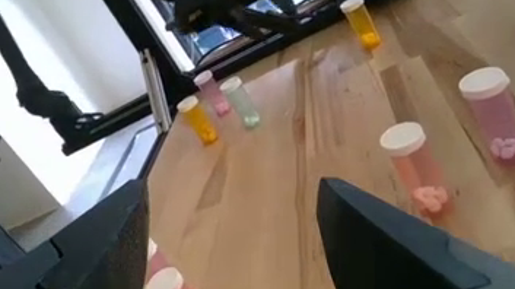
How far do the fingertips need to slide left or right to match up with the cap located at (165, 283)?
About 0.03 meters left.
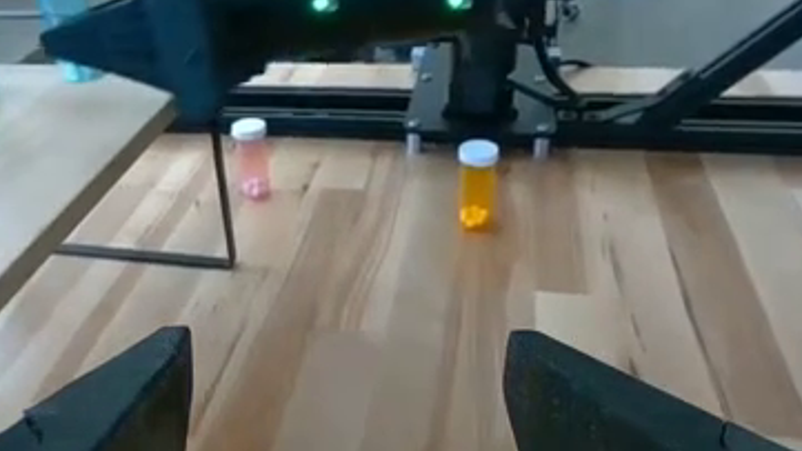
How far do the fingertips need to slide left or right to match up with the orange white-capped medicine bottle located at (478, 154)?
About 0.11 meters right.
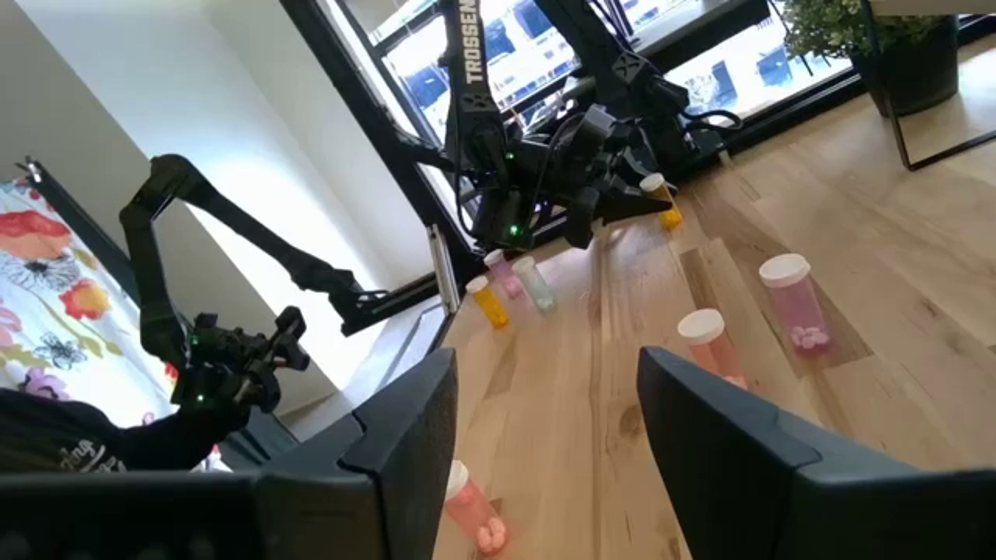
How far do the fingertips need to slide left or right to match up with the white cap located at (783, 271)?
About 0.16 meters right.
